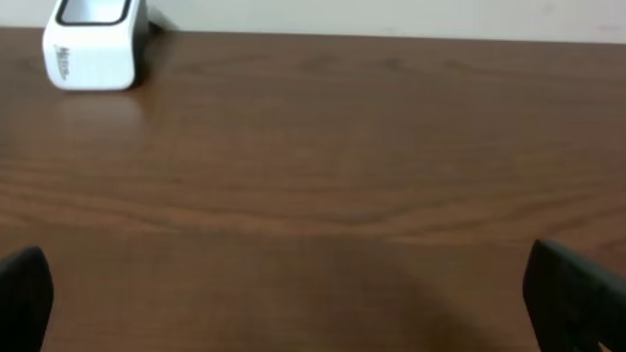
### What's the spacing between the jaw tips and the white box-shaped barcode scanner?
Options: 29.0 cm | 41.1 cm
41.1 cm

